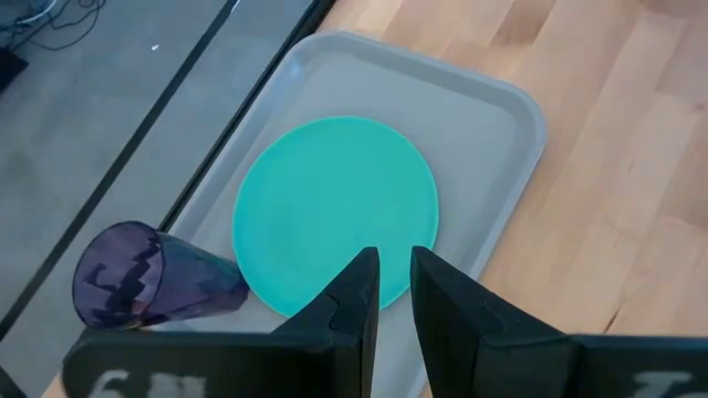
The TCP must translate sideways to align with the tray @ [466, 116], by 0.122 m right.
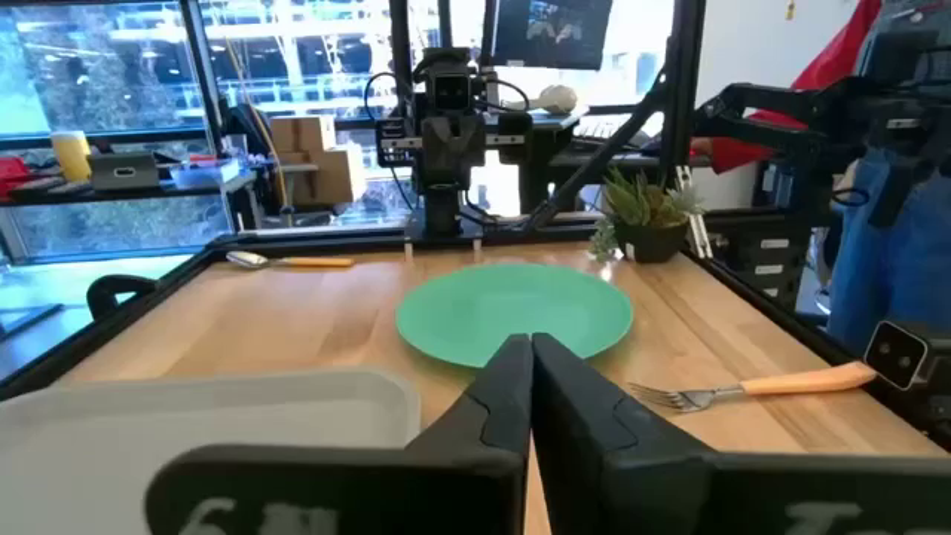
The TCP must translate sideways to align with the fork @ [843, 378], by 0.283 m right.
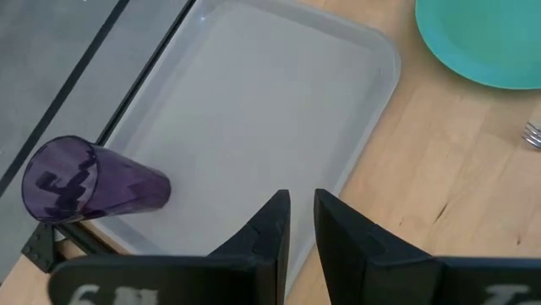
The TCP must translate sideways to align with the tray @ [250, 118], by 0.046 m left.
